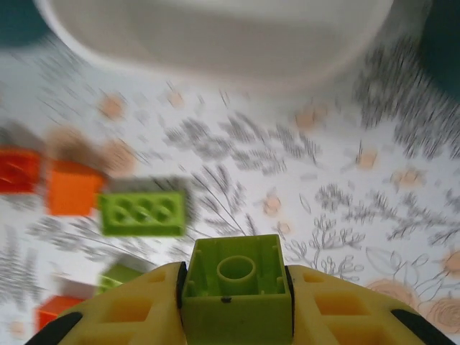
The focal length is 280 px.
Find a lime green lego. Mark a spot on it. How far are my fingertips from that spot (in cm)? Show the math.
Where the fingertips would meet: at (235, 279), depth ≈ 9.3 cm
Lime green lego: at (245, 300), depth ≈ 7.6 cm
Forward = object depth - fingertip depth = 7.6 - 9.3 = -1.7 cm
Right of the fingertips ≈ 0.2 cm
Down from the fingertips ≈ -0.1 cm
Straight-line distance = sqrt(forward^2 + right^2 + down^2) = sqrt((-1.7)^2 + 0.2^2 + (-0.1)^2) = 1.7 cm
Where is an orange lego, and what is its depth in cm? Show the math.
Location: (75, 183)
Opposite edges: (75, 215), (78, 163)
Apparent size = sqrt((78 - 75)^2 + (215 - 163)^2) = 52 px
True size ≈ 3.8 cm
Depth = focal length * true size / apparent size = 280 * 3.8 / 52 = 20.5 cm
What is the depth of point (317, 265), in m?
0.20
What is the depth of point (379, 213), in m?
0.19
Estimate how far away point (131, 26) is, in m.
0.19
